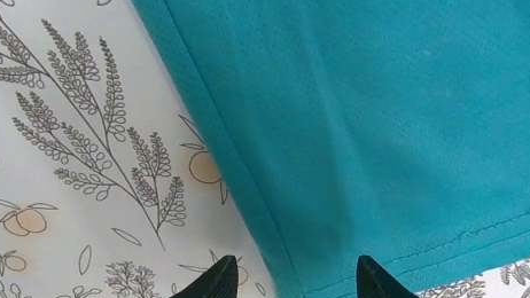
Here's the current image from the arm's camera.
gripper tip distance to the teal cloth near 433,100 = 6.7 centimeters
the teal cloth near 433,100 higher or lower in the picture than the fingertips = higher
